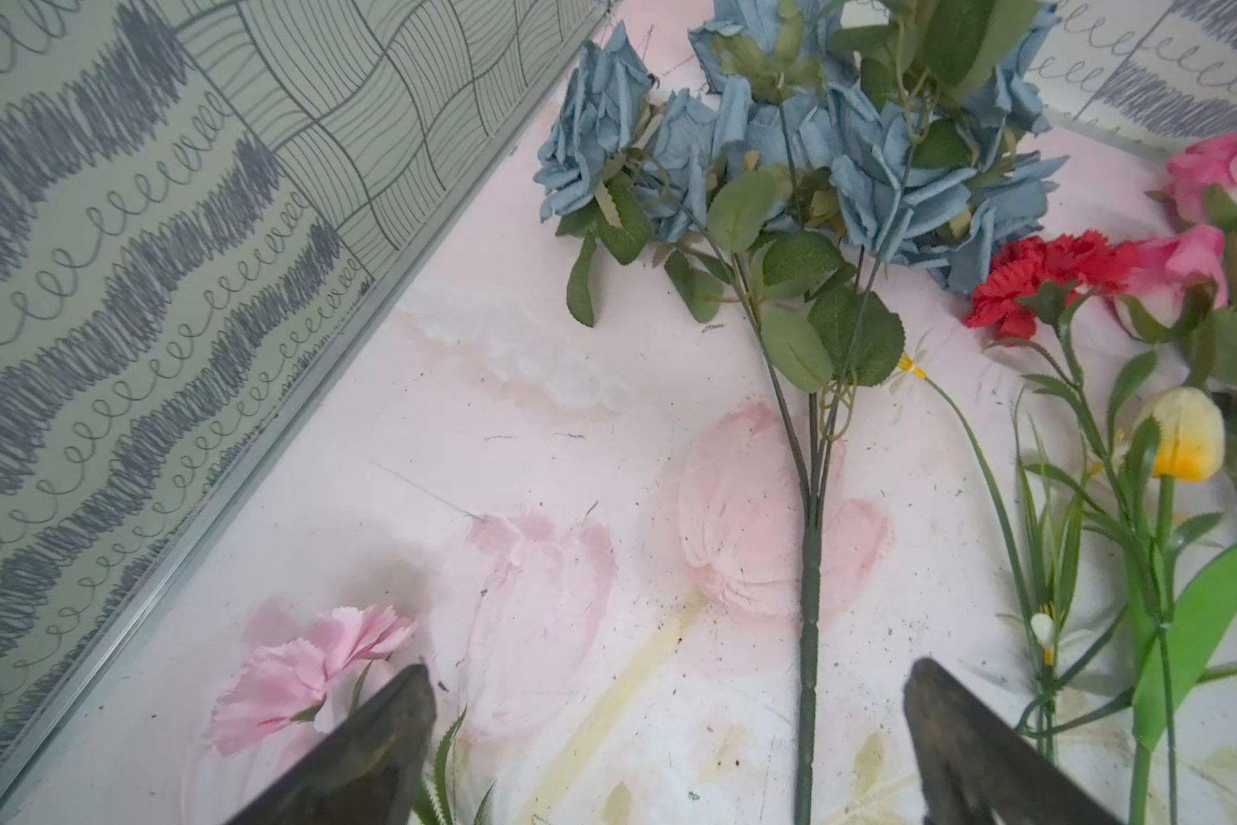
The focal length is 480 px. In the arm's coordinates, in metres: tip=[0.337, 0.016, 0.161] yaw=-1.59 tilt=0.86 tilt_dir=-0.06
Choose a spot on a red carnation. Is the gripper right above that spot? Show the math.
Red carnation: pixel (1049, 286)
Going straight down, the gripper lands at: (657, 654)
Gap right in the image ≈ 0.204 m
Gap up in the image ≈ 0.165 m
Image right, in the arm's axes = (cos(yaw), sin(yaw)) = (cos(-1.59), sin(-1.59)) = (-0.019, -1.000)
Image up, in the arm's axes = (-sin(yaw), cos(yaw)) = (1.000, -0.019)
Move = gap right × image right + gap up × image up = 0.204 × (-0.019, -1.000) + 0.165 × (1.000, -0.019) = (0.161, -0.207) m
Target = tip + move = (0.337, 0.016) + (0.161, -0.207) = (0.498, -0.191) m
Length of the move = √(0.161² + (-0.207)²) = 0.262 m
Lined up (within 0.02 m)? 0.262 ≥ 0.02, so no
